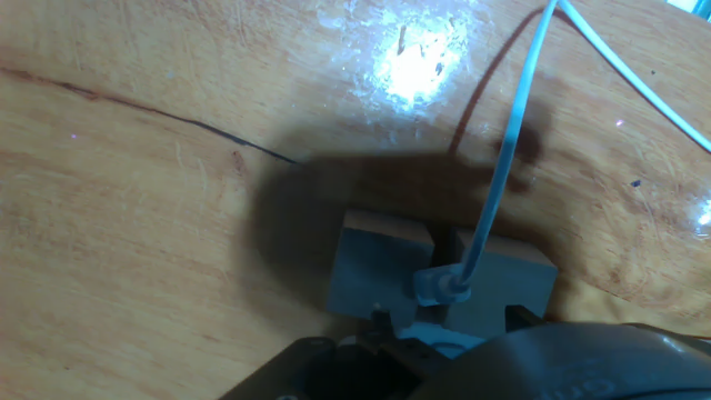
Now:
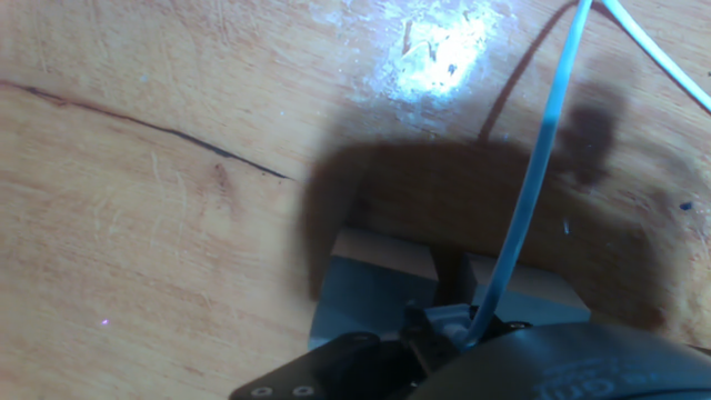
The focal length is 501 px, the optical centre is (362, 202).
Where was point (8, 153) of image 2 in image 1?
[41, 143]
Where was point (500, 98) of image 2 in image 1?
[477, 91]
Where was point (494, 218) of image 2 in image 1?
[477, 196]
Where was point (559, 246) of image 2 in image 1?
[531, 219]
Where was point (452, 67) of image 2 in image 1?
[440, 65]
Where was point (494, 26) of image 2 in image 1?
[475, 30]
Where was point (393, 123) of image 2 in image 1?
[390, 114]
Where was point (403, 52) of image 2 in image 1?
[398, 53]
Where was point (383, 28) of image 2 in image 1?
[381, 32]
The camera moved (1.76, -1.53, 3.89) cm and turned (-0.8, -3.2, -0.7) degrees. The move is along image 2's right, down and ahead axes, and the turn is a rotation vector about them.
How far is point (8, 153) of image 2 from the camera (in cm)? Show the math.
Match in image 1: (41, 143)
Lens distortion: small
With the camera's turn undone = (41, 143) rotated by (0.8, 3.2, 0.7) degrees = (79, 134)
Disparity in x = 79 − 8 = 71 px
Pixels from centre = 79 − 362 = -283 px
Depth = (focal length × move right − pixels from centre × move ahead) / disparity = (501 × 1.76 − (-283) × 3.89) / 71 = (881.76 − (-1100.87)) / 71 = 1982.63 / 71 = 27.9 cm
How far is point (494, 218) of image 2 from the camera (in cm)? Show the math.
Match in image 1: (477, 196)
Lens distortion: small
With the camera's turn undone = (477, 196) rotated by (0.8, 3.2, 0.7) degrees = (507, 190)
Disparity in y = 190 − 218 = -28 px
Pixels from centre = 190 − 202 = -12 px
Depth = (focal length × move down − pixels from centre × move ahead) / disparity = (501 × (-1.53) − (-12) × 3.89) / (-28) = (-766.53 − (-46.68)) / (-28) = -719.85 / (-28) = 25.7 cm
